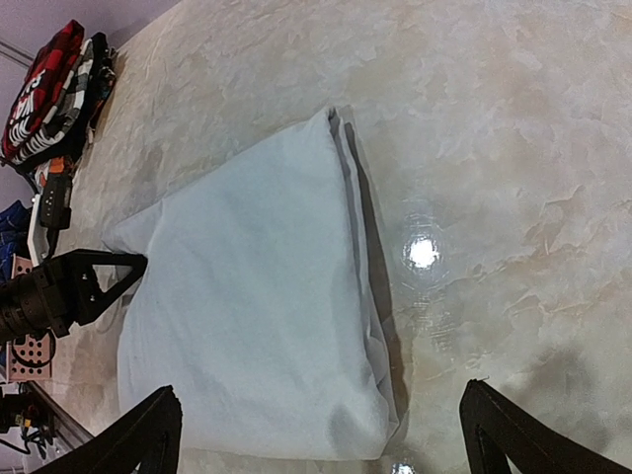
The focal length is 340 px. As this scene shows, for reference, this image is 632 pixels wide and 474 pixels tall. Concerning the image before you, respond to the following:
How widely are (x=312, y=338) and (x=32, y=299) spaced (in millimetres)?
249

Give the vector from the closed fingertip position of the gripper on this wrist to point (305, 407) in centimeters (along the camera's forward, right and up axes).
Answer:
(8.1, -0.8, -4.4)

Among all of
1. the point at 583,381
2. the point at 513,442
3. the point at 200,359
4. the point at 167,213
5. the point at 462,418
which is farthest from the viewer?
the point at 167,213

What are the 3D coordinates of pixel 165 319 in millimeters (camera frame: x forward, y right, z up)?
(242, -120, -66)

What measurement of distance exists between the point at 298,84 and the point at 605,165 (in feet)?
0.801

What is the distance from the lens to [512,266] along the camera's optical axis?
16.7 cm

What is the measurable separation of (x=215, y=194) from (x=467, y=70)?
0.682 ft

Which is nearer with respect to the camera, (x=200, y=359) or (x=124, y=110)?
(x=200, y=359)

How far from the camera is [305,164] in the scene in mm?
219

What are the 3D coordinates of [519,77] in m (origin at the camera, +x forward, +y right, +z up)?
(0.184, 0.138, 0.108)

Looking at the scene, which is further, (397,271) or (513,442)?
(397,271)

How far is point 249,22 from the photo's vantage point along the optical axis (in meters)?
0.339

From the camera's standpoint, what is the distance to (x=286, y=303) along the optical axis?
200mm

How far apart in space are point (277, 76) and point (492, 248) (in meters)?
0.236

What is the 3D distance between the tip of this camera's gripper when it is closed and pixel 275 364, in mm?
105

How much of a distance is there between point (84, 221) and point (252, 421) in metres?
0.412

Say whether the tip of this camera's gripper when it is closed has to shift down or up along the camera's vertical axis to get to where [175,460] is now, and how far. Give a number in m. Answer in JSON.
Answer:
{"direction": "down", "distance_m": 0.018}

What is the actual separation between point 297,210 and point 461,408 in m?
0.150

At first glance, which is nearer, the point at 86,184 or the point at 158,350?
the point at 158,350

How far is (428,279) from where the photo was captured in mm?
188

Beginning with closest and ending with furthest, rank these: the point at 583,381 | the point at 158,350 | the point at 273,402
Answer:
the point at 583,381 < the point at 273,402 < the point at 158,350

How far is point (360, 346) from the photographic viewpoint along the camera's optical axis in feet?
0.553

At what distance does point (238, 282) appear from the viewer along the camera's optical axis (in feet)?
0.721

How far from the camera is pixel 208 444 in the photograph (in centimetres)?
20.0

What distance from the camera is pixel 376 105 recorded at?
0.231 metres

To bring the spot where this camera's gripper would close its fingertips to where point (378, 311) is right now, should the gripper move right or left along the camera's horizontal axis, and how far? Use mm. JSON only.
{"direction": "right", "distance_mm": 36}

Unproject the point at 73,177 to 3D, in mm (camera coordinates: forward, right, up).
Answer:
(492, -440, 105)
